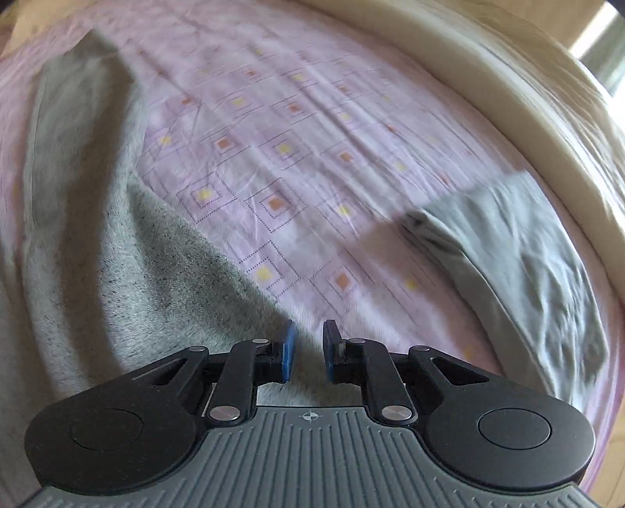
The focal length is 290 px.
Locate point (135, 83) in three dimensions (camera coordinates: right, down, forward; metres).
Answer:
(-0.184, -0.188, 0.225)

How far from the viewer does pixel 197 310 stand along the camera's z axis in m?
0.17

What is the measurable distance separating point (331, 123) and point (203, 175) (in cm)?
13.7

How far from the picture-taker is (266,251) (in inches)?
8.07

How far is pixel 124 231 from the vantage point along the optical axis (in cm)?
16.6

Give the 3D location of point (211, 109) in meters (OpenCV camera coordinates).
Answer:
(-0.097, -0.149, 0.248)

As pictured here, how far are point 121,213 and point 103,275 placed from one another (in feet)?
0.15

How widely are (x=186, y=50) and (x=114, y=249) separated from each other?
0.30 meters

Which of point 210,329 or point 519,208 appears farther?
point 519,208

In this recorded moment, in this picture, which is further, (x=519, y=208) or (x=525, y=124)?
(x=525, y=124)

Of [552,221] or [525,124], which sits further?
[525,124]

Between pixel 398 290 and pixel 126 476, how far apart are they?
20.7 centimetres

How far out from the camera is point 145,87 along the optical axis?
0.806ft

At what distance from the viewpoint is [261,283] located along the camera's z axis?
0.20 meters

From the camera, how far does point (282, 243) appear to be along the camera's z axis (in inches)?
8.27

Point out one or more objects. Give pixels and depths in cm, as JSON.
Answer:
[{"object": "folded grey garment", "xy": [527, 254], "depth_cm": 22.9}, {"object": "cream duvet roll", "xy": [508, 90], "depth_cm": 31.5}, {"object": "pants", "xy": [116, 254], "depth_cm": 15.6}]

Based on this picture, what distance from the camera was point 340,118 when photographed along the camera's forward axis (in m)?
0.28

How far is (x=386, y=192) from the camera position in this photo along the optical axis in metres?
0.25
